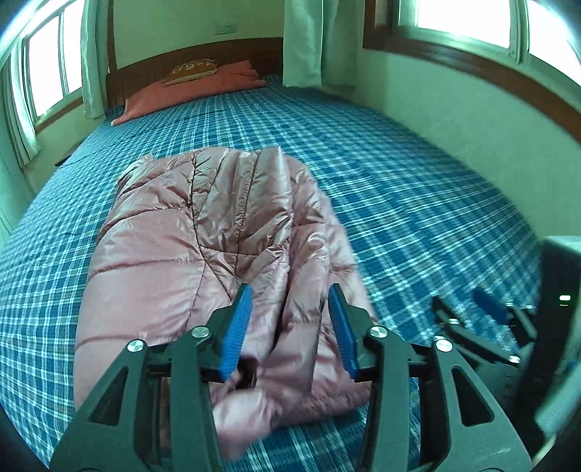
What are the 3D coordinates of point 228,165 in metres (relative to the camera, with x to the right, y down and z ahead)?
(-0.056, -0.064, 0.192)

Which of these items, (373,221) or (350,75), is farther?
(350,75)

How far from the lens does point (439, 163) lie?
438 mm

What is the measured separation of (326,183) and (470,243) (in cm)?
25.6

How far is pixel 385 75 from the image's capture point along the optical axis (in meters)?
0.629

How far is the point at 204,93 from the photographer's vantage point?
3.366ft

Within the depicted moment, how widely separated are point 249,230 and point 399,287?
0.173 meters

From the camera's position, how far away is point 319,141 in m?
0.483

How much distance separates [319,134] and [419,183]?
0.272 metres

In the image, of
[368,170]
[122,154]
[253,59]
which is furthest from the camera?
[253,59]

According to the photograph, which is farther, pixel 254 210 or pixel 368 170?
pixel 368 170

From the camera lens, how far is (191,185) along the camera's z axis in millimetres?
189

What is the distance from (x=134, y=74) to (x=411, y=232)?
192.6cm

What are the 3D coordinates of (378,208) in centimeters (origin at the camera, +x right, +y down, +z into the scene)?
(13.3, -4.1, 31.4)

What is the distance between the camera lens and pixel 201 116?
2.329 ft

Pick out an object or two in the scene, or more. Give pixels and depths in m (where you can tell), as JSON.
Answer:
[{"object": "blue plaid bed", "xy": [418, 203], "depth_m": 0.323}, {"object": "pink puffer jacket", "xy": [203, 261]}]

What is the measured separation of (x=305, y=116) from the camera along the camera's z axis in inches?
25.00

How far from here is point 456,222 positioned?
0.294 m
